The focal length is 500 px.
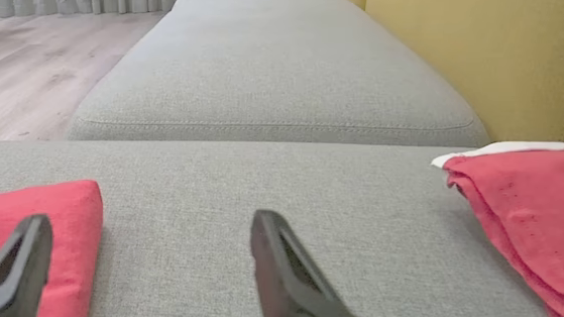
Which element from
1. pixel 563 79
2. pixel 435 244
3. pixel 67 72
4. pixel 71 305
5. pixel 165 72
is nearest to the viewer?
pixel 71 305

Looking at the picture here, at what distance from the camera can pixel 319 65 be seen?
0.770m

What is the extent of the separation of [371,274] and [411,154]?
0.203m

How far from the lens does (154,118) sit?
0.627 meters

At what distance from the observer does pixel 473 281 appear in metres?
0.294

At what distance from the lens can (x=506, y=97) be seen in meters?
0.708

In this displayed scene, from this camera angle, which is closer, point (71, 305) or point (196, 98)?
point (71, 305)

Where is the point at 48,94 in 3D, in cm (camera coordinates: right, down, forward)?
(-87.7, -25.5, 177.6)

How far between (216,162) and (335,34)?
614mm

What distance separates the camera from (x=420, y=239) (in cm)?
32.5

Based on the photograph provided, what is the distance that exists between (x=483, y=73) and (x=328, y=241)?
1.781 feet

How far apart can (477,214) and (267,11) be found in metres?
0.951

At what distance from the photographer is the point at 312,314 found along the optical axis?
81 millimetres

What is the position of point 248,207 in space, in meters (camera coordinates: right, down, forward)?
(-0.022, 0.033, 0.338)

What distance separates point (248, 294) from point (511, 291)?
135mm

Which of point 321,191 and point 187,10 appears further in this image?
point 187,10

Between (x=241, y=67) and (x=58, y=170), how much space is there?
0.413 meters

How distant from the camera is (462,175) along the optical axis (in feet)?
1.095

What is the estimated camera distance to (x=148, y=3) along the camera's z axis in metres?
3.569

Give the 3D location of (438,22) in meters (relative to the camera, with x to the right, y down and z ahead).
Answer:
(0.258, -0.232, 0.966)

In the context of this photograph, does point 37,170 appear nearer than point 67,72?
Yes

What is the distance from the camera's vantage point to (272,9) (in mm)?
1212

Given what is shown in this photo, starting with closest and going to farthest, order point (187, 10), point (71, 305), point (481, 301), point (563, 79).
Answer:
1. point (71, 305)
2. point (481, 301)
3. point (563, 79)
4. point (187, 10)
